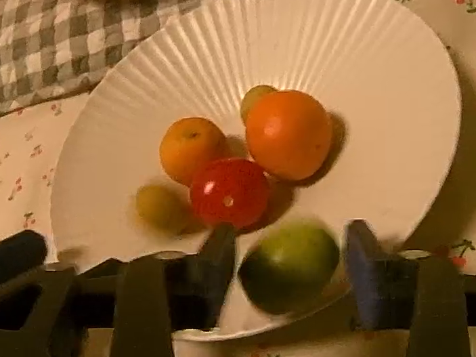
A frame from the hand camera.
Operator: Of the statements the orange fruit at pixel column 288, row 128 is nearer or the green fruit at pixel column 292, row 263 is nearer, regarding closeness to the lens, which one holds?
a. the green fruit is nearer b. the orange fruit is nearer
Robot: a. the green fruit is nearer
Operator: If the robot must leave behind whichever item appears nearer the top of the photo, which of the green fruit at pixel column 292, row 263 or the orange fruit at pixel column 288, row 128 does it take?
a. the orange fruit b. the green fruit
Robot: b. the green fruit
Operator: With depth measured from the camera, does `depth(the green fruit at pixel column 292, row 263) < depth(the orange fruit at pixel column 288, row 128)` hold?
a. no b. yes
Robot: b. yes
